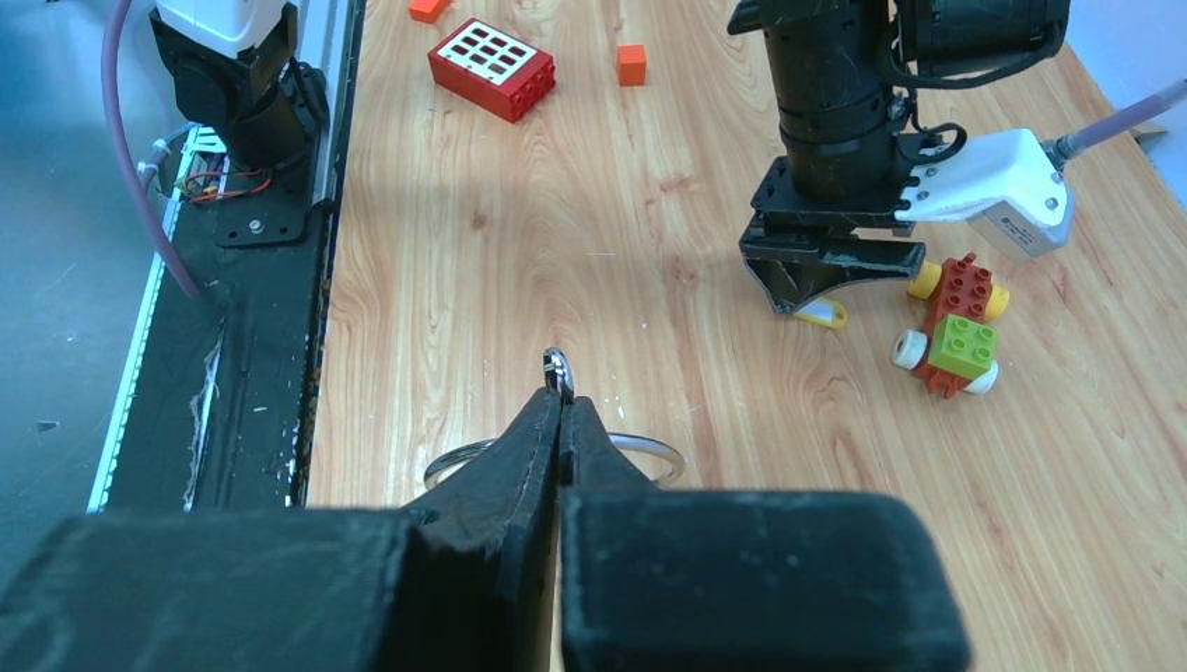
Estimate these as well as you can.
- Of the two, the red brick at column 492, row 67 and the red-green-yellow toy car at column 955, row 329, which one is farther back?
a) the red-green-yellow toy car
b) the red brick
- b) the red brick
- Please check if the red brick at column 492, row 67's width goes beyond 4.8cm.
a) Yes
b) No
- a) Yes
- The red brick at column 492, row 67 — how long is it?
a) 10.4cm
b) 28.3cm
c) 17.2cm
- a) 10.4cm
